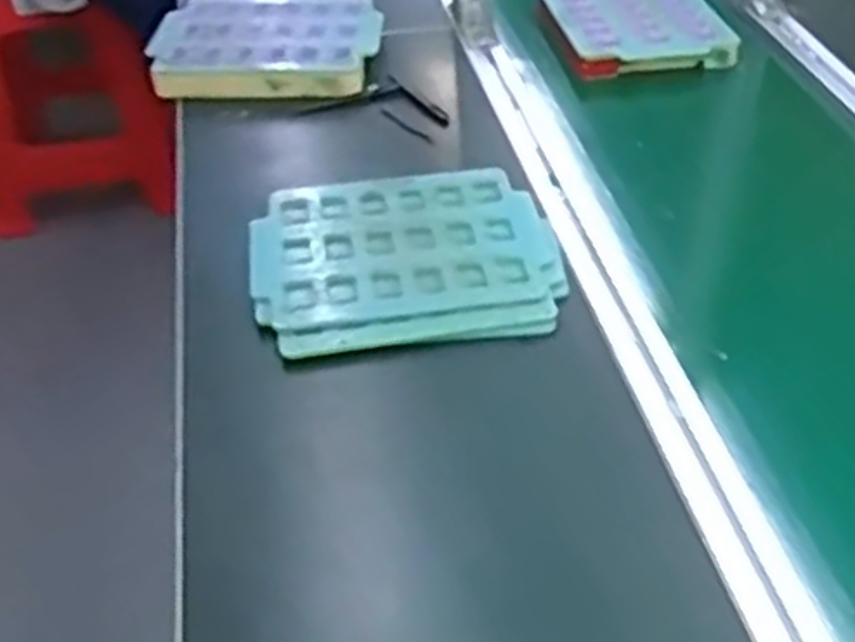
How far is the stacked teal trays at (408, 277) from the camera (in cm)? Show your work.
Edges: (248, 287), (562, 255)
Physical size ≈ 24.9 cm
Size in the image = √((562 - 248)² + (287 - 255)²) = 316 px
Focal length ≈ 1020 px
Distance = focal length × physical size / size in the image = 1020 × 24.9 / 316 = 80.4 cm
